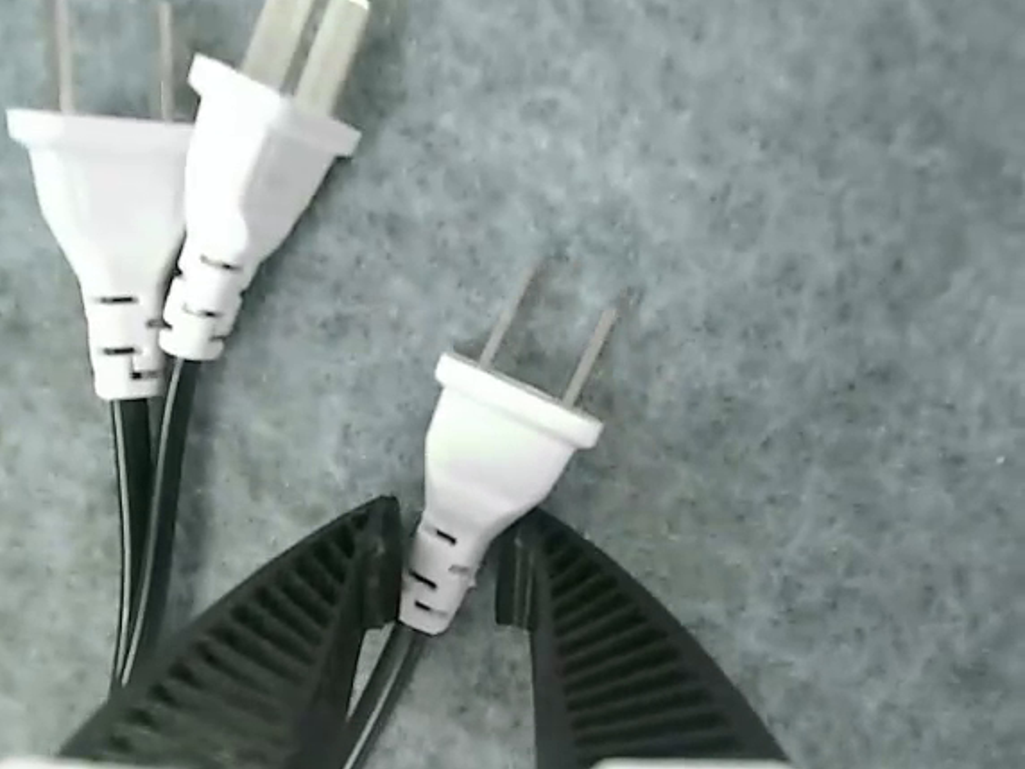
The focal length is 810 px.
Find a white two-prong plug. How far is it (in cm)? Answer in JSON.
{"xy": [506, 440], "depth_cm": 11.4}
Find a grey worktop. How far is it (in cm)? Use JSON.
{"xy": [810, 181], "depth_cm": 12.5}
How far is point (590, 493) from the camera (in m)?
0.128
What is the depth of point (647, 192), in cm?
12.5
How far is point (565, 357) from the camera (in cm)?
12.7
